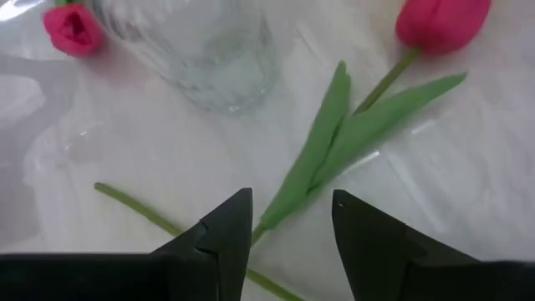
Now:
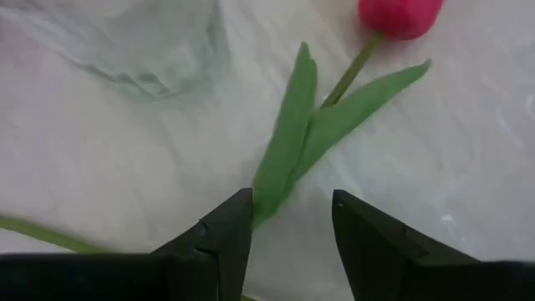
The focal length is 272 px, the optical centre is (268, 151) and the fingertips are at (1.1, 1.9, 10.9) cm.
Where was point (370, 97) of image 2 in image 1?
[398, 105]
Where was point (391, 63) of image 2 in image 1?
[433, 74]
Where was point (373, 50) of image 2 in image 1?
[409, 64]
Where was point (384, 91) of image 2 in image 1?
[413, 100]
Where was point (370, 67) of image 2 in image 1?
[409, 79]
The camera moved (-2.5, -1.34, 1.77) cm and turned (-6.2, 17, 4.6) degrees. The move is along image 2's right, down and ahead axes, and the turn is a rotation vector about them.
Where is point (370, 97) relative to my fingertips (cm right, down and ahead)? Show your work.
In image 1: (398, 105)
Lens distortion: small
With the camera's turn undone = (398, 105) rotated by (6.2, -17, -4.6) degrees = (306, 73)
Parallax in x = 306 - 370 = -64 px
Pixels from centre = 306 - 268 = 38 px
Depth = (focal length × move right - pixels from centre × move ahead) / parallax = (272 × (-2.5) - 38 × 1.77) / (-64) = (-680 - 67.26) / (-64) = -747.26 / (-64) = 11.7 cm
Right of the camera = (x - centre x) × depth / focal length = (370 - 268) × 11.7 / 272 = 4.4 cm
Down from the camera = (y - centre y) × depth / focal length = (97 - 151) × 11.7 / 272 = -2.3 cm
From the fingertips = (right, down, depth) - fingertips = (4.4, -2.3, 11.7) - (1.1, 1.9, 10.9) = (3.3, -4.2, 0.8) cm
Between the fingers? no
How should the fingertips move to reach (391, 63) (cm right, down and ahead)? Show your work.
In image 1: (433, 74)
Lens distortion: small
With the camera's turn undone = (433, 74) rotated by (6.2, -17, -4.6) degrees = (334, 43)
Parallax in x = 334 - 391 = -57 px
Pixels from centre = 334 - 268 = 66 px
Depth = (focal length × move right - pixels from centre × move ahead) / parallax = (272 × (-2.5) - 66 × 1.77) / (-57) = (-680 - 116.82) / (-57) = -796.82 / (-57) = 14.0 cm
Right of the camera = (x - centre x) × depth / focal length = (391 - 268) × 14.0 / 272 = 6.3 cm
Down from the camera = (y - centre y) × depth / focal length = (63 - 151) × 14.0 / 272 = -4.5 cm
From the fingertips = (right, down, depth) - fingertips = (6.3, -4.5, 14.0) - (1.1, 1.9, 10.9) = (5.2, -6.4, 3.1) cm
Between the fingers? no
